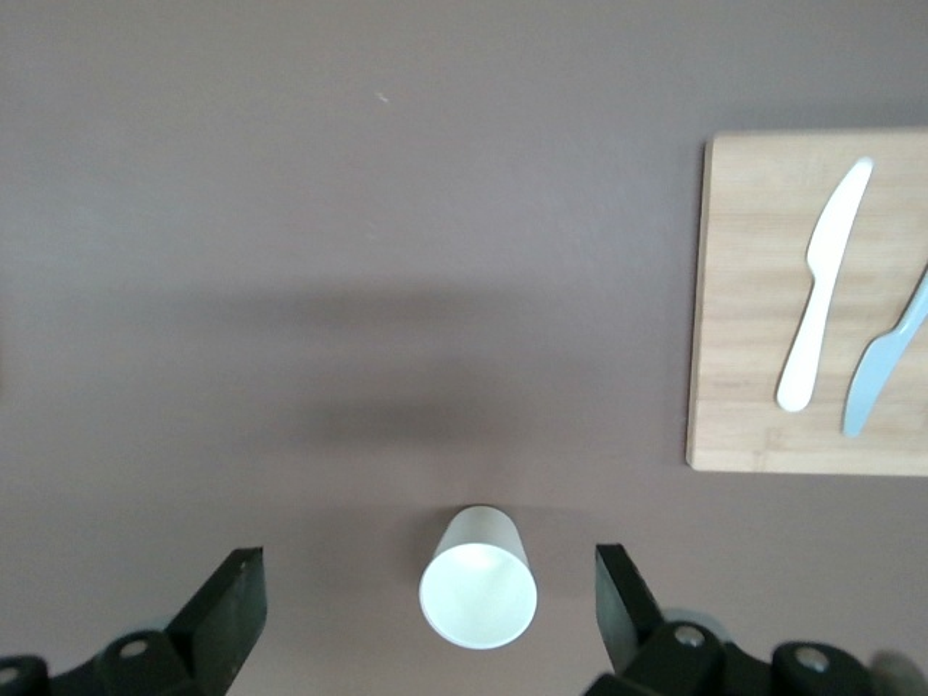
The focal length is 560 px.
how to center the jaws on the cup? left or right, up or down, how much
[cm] Roughly 4 cm right and 14 cm down.
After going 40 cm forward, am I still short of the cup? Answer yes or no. no
